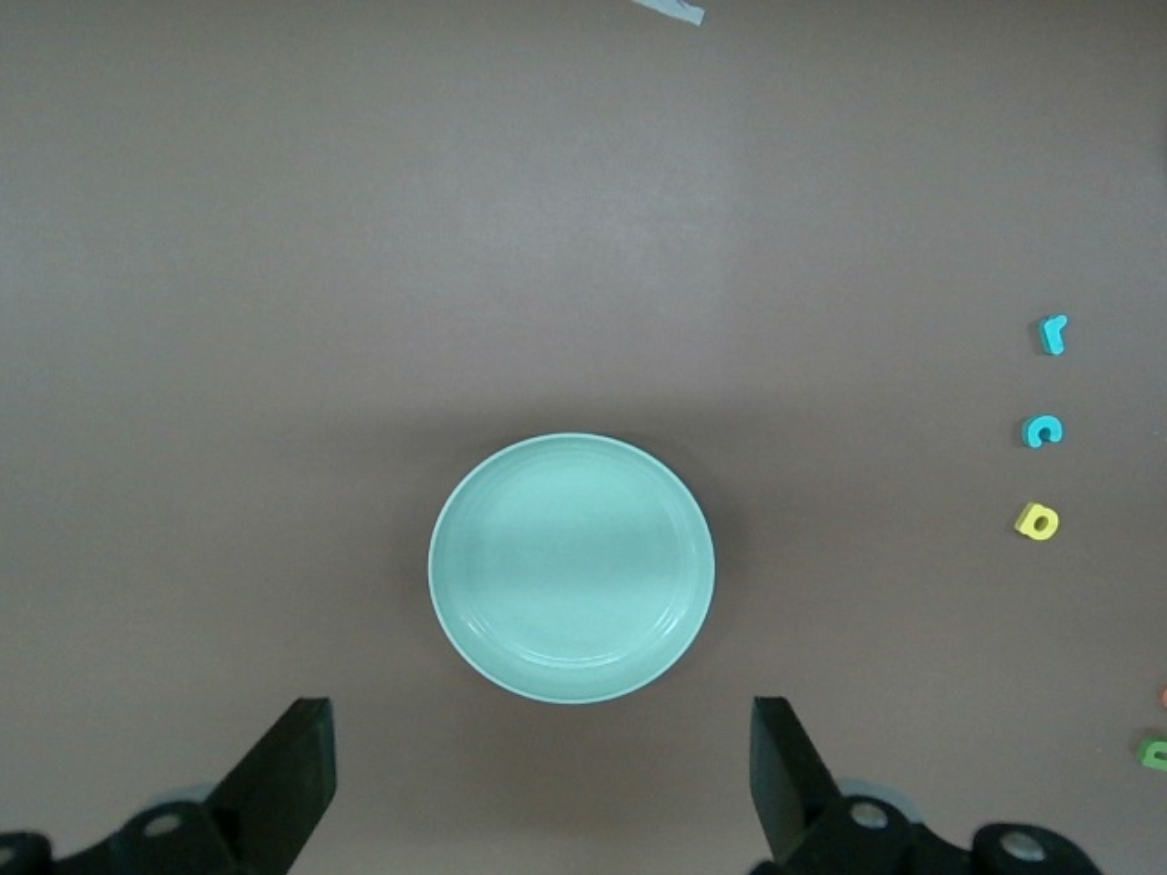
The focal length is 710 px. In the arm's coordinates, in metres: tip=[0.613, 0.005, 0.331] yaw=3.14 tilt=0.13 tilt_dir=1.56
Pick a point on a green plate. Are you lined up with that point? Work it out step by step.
Green plate: pixel (573, 545)
Where the gripper would land: (573, 437)
Offset right in the picture ≈ -0.003 m
Offset up in the picture ≈ -0.083 m
Picture right, in the arm's axes = (cos(yaw), sin(yaw)) = (cos(3.14), sin(3.14)) = (-1.000, 0.002)
Picture up, in the arm's axes = (-sin(yaw), cos(yaw)) = (-0.002, -1.000)
Move = offset right · picture right + offset up · picture up = -0.003 · (-1.000, 0.002) + (-0.083) · (-0.002, -1.000) = (0.003, 0.083) m
Target = tip + move = (0.613, 0.005) + (0.003, 0.083) = (0.616, 0.088) m
Length of the move = √(0.003² + 0.083²) = 0.083 m
Lined up (within 0.02 m)? 0.083 ≥ 0.02, so no
